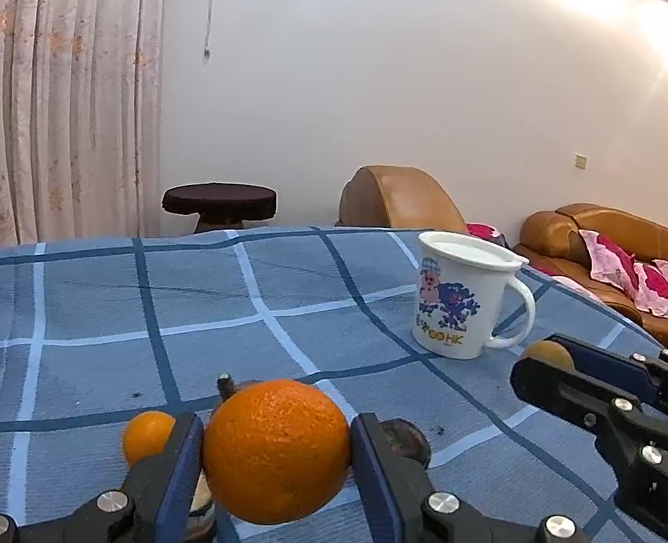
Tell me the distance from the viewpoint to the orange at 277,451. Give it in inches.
3.8 inches
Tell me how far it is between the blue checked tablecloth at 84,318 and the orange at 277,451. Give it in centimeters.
29.6 centimeters
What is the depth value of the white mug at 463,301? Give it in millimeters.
336 millimeters
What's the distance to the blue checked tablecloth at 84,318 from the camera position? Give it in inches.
12.2 inches
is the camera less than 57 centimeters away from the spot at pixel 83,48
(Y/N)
N
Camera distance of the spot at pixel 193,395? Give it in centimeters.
25.6 centimeters
